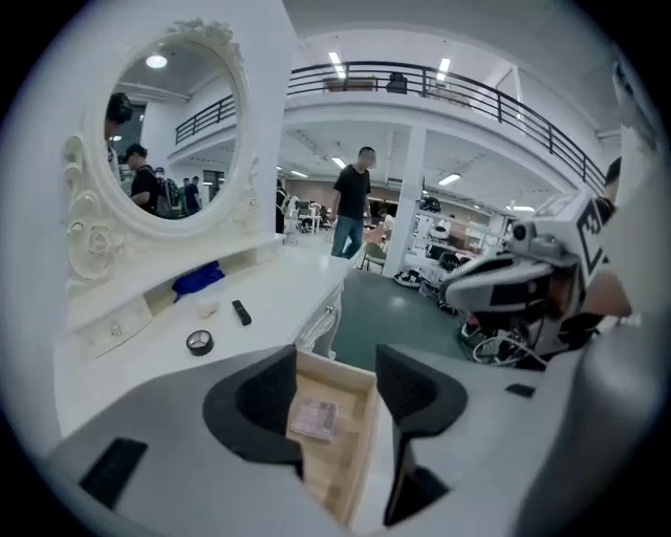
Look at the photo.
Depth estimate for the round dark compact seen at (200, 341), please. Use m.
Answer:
0.216 metres
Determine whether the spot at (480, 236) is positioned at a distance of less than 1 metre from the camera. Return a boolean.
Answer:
False
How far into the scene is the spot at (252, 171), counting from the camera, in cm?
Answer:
53.8 centimetres
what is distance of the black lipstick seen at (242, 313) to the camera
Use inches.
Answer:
12.0 inches
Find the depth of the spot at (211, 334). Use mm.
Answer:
255 millimetres
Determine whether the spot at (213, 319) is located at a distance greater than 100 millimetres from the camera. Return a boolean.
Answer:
True
